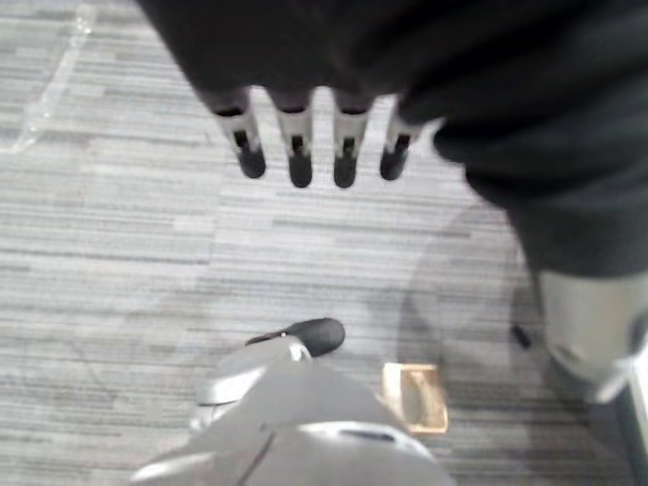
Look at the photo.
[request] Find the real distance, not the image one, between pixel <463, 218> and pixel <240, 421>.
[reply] 62.5cm
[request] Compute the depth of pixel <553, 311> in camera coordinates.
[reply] 11.3cm
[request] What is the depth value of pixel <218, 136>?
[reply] 67.4cm
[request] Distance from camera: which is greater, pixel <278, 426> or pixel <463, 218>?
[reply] Pixel <463, 218>
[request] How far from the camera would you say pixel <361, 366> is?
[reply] 55.0cm
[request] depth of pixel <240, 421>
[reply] 15.7cm
